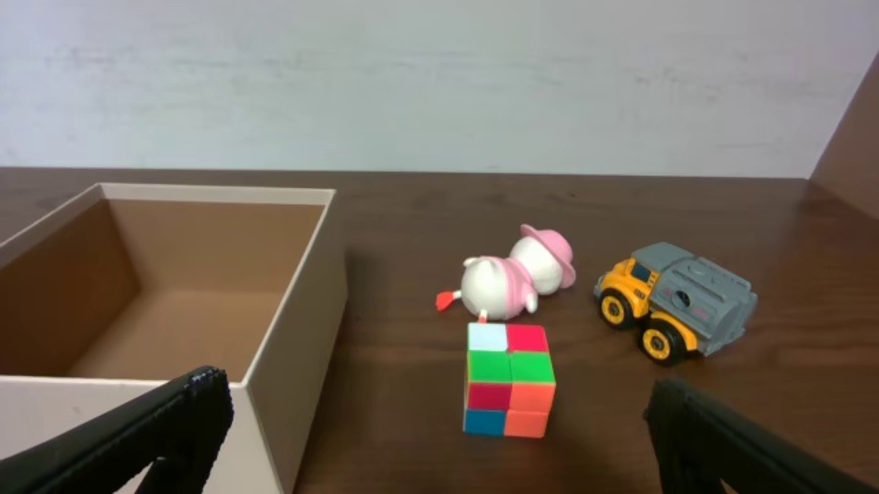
Question: Which has less clearance from the photo's bottom edge, the coloured cube @ (511, 376) or the truck @ (666, 292)?
Answer: the coloured cube

Question: If a robot asked for the item further right, in the camera's view, chose wrongly, which did it take, the truck @ (666, 292) or the coloured cube @ (511, 376)?
Answer: the coloured cube

Question: Scanning upward from the bottom edge of the image, which of the truck @ (666, 292) or the coloured cube @ (511, 376) do you hit last?
Answer: the truck

Question: To guard the truck @ (666, 292) against a sideways collision with the coloured cube @ (511, 376), on which side of the truck @ (666, 292) should a bumper go, right or left?
Answer: left

